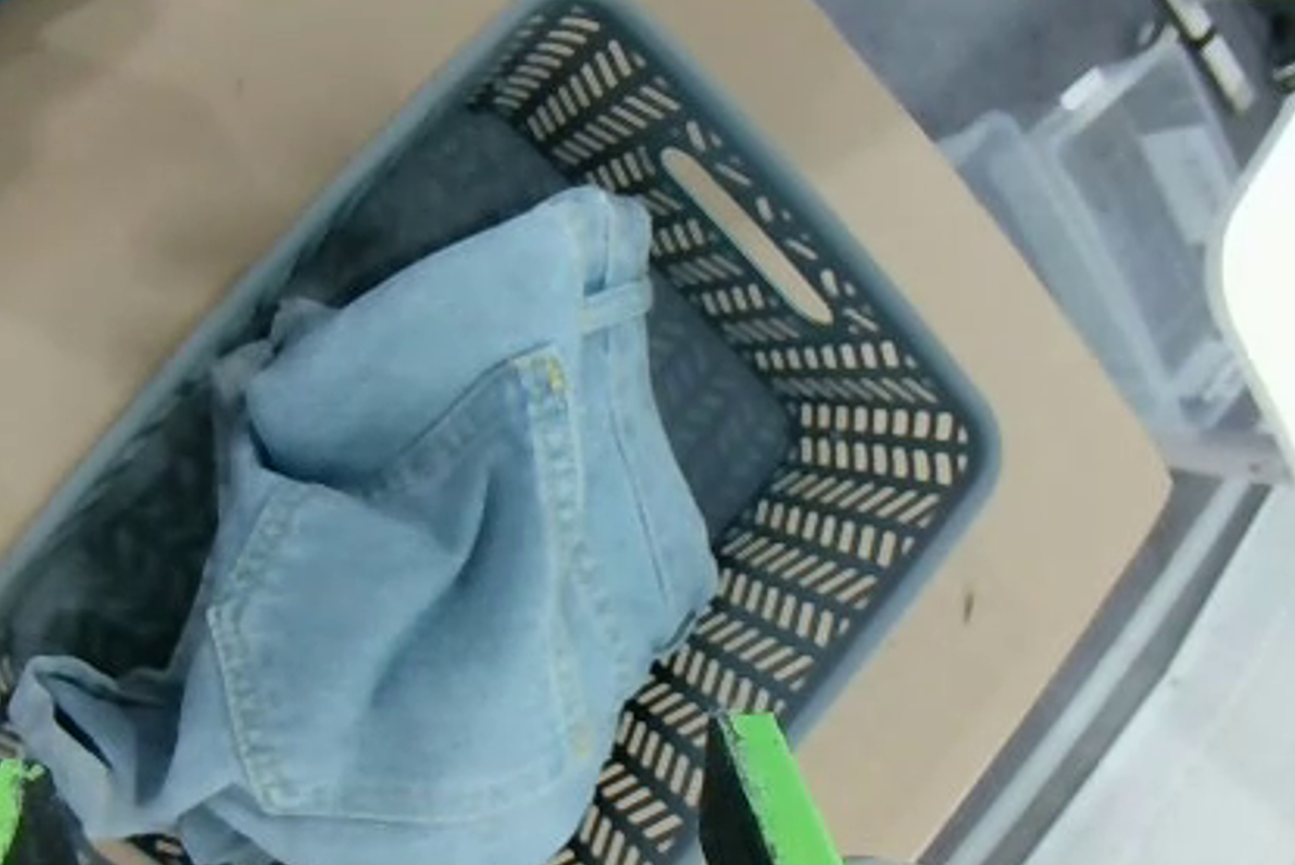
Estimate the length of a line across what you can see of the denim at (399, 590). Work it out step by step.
Real size ≈ 26.1 cm
Edge pixels: (227, 864), (640, 209)
Apparent size = sqrt((640 - 227)^2 + (864 - 209)^2) = 774 px
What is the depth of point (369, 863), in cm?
31.7
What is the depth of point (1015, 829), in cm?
162.5
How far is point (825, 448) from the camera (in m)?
0.449
